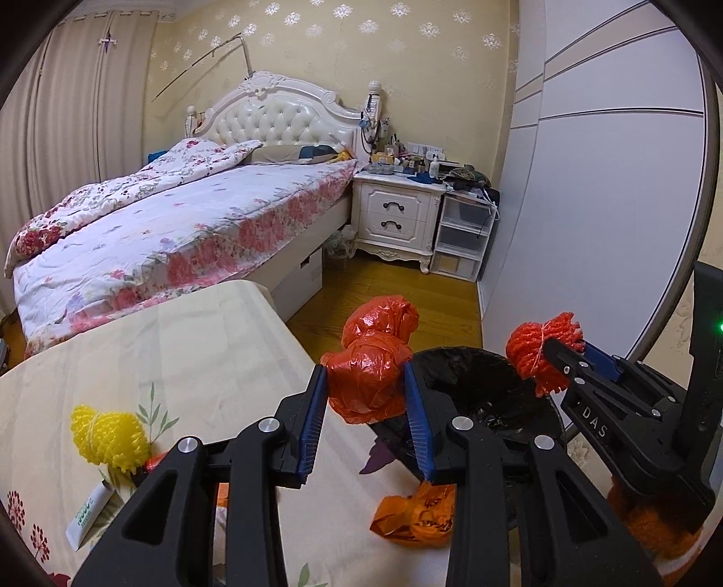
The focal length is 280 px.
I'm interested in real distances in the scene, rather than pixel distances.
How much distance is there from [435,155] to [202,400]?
76.59 inches

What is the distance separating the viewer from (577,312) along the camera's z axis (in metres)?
0.469

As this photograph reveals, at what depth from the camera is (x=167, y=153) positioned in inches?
62.95

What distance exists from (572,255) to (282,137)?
2026 mm

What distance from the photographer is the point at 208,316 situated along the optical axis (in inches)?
11.92

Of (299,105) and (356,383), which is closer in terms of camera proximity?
(356,383)

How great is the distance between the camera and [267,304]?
334 millimetres

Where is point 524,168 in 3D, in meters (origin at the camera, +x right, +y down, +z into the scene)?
(0.708, -0.601, 0.976)

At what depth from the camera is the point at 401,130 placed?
1.645m

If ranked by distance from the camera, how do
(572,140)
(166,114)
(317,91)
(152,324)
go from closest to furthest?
(152,324) < (572,140) < (317,91) < (166,114)

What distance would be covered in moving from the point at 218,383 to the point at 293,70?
2306 mm

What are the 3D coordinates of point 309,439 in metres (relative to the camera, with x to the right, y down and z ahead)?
(-0.017, 0.042, 0.077)

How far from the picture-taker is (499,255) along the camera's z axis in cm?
128.2

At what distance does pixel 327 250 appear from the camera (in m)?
1.496

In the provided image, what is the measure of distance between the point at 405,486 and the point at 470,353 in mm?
262

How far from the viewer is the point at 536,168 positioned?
2.730 feet

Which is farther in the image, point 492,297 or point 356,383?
point 492,297

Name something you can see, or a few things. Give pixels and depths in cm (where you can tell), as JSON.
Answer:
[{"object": "nightstand", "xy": [398, 217], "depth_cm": 157.2}, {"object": "bin", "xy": [470, 384], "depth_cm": 39.3}, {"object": "white tube", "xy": [88, 513]}, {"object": "wardrobe wall", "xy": [588, 226], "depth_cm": 45.9}, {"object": "bed", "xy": [181, 226], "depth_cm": 60.6}, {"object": "floral tablecloth", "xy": [181, 370], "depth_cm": 23.2}]
